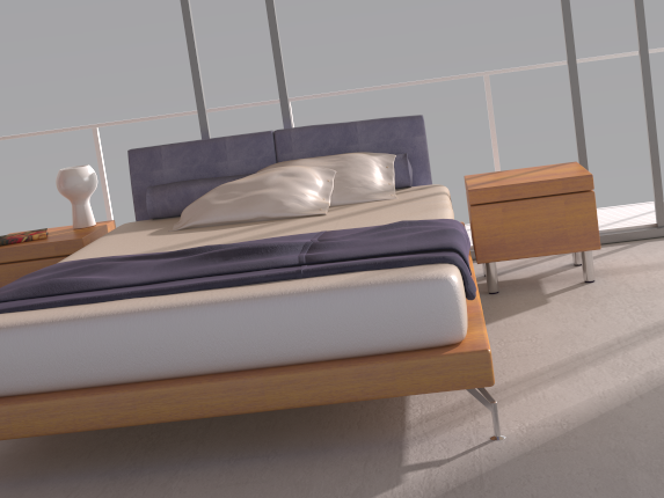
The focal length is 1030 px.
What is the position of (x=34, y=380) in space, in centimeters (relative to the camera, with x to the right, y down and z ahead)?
(-102, 45, 360)

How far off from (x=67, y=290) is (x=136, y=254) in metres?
0.75

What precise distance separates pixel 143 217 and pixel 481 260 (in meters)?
1.93

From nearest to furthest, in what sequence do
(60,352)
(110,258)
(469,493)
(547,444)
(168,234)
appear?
(469,493), (547,444), (60,352), (110,258), (168,234)

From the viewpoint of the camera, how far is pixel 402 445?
11.5ft

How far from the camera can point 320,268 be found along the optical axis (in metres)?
3.64

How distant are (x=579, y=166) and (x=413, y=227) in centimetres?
172

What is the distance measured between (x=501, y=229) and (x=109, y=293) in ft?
7.24

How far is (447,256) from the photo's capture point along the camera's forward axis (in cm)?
359

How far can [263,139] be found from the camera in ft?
18.7

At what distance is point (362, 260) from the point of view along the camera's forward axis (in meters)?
3.73

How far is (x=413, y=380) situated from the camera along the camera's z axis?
3.43 metres

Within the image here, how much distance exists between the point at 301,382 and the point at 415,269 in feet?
1.78

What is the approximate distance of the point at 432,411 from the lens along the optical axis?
3.78 meters

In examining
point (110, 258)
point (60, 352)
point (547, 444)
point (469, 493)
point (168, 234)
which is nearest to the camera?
point (469, 493)

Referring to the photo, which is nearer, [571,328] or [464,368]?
[464,368]

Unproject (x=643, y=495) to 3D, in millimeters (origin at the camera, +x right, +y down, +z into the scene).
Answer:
(870, 685, 2900)

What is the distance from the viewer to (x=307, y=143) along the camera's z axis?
5.68m

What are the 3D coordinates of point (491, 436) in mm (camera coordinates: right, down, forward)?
(535, 623, 3470)

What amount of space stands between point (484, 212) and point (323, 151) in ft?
3.35

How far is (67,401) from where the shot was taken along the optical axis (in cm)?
355

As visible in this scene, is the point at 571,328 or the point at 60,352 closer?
the point at 60,352

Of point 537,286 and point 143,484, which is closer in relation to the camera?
point 143,484
